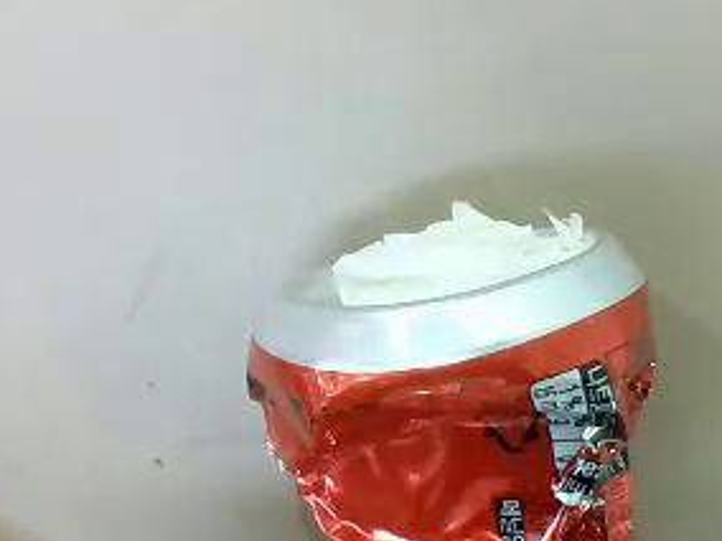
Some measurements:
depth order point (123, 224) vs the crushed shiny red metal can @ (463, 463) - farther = point (123, 224)
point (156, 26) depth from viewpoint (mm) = 145
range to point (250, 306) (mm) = 154
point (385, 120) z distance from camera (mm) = 145
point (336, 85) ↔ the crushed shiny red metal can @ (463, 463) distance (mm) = 64
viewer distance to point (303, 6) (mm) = 143
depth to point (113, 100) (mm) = 148
